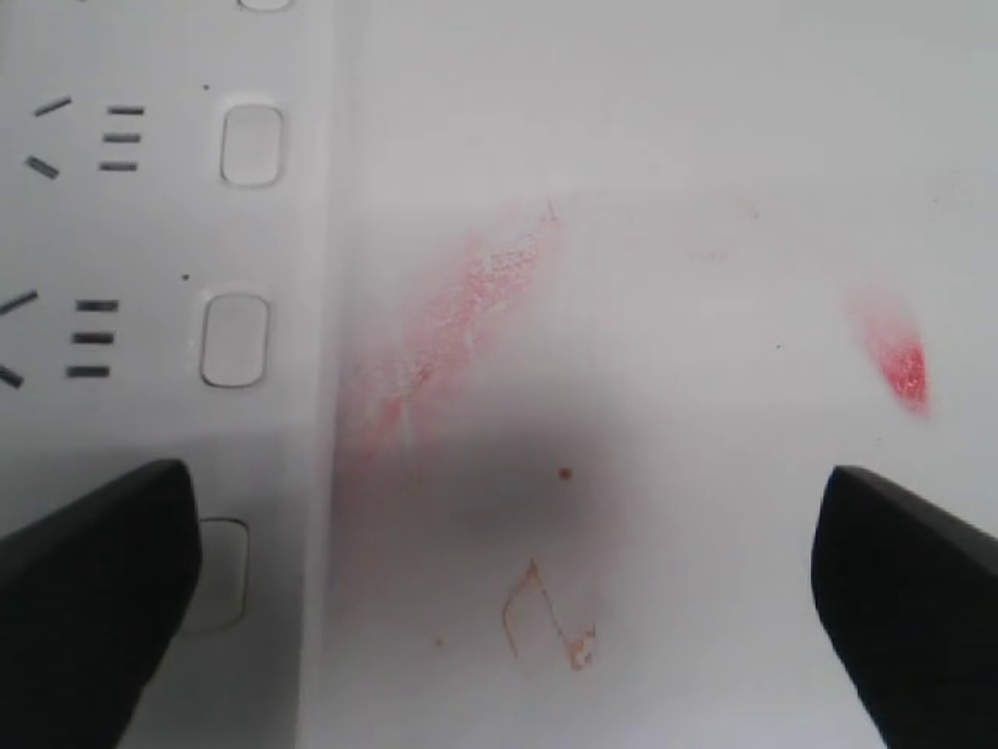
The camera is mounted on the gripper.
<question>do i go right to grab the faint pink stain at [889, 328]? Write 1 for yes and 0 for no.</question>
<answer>1</answer>
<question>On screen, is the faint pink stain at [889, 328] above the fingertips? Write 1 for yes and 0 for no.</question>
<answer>1</answer>
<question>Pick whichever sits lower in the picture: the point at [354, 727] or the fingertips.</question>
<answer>The point at [354, 727]</answer>
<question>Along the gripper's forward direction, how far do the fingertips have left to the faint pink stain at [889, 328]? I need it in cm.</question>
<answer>Approximately 7.7 centimeters</answer>
